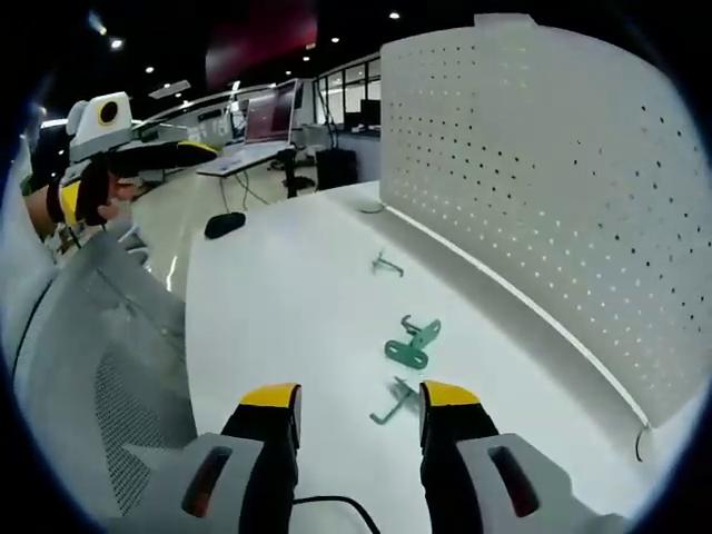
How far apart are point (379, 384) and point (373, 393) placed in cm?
1.1

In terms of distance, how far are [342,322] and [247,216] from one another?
15.56 inches

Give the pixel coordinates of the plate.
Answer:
[557,189]

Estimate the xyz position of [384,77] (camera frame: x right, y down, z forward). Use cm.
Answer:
(4.7, -38.3, 33.3)

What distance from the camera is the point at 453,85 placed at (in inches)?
9.25

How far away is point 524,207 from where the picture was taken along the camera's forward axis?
23.5 centimetres

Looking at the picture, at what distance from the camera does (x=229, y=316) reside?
0.263 metres

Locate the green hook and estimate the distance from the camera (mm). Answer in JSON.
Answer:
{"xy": [415, 342], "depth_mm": 220}

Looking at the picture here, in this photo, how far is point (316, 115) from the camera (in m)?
4.681

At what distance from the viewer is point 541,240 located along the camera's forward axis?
0.228m

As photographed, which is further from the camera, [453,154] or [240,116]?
[240,116]

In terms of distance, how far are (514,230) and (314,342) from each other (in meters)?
0.286

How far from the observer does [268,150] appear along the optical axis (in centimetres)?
64.6

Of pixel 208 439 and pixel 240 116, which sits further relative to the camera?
pixel 240 116

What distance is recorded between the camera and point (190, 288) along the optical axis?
303 millimetres

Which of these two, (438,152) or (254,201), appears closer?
(438,152)

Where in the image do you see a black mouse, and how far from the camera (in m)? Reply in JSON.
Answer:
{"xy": [224, 224], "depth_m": 0.431}

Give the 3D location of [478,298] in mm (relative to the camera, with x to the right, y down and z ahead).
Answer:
(159, 31, 285)

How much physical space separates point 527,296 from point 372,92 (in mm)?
5240

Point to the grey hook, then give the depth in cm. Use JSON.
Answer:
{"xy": [407, 394], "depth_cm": 18.5}

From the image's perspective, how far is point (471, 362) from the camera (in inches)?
8.37

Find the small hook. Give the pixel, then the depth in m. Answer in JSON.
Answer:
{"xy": [383, 261], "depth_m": 0.333}
